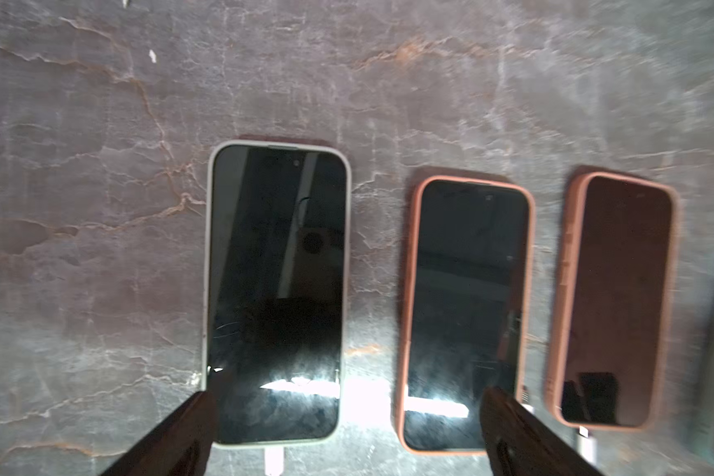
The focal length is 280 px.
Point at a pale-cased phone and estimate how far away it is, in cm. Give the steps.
Pixel: (276, 290)
Endpoints: (207, 293), (343, 297)
Span in the image = sqrt((343 - 207)^2 + (297 - 293)^2) = 136 px
Real span: about 7.2 cm
Distance from the camera = focal length * real span / span in the image = 280 * 7.2 / 136 = 14.8 cm
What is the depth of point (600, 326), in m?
0.179
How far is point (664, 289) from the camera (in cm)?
18.6
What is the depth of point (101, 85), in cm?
14.6
